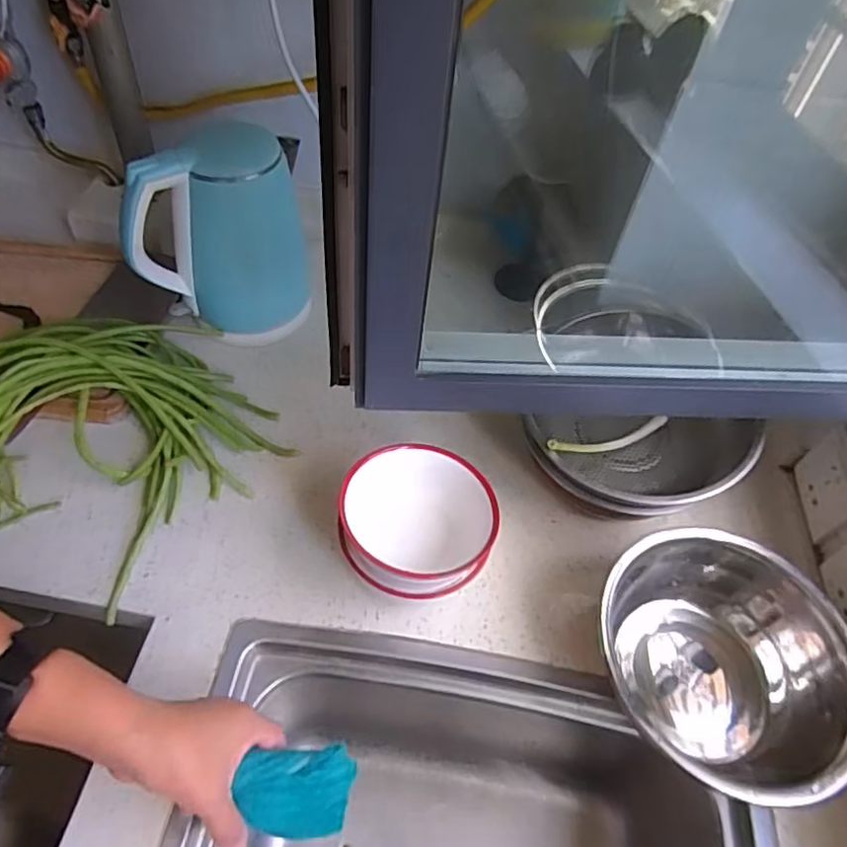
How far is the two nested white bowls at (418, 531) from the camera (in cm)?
55.7
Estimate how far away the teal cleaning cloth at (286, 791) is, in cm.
43.9
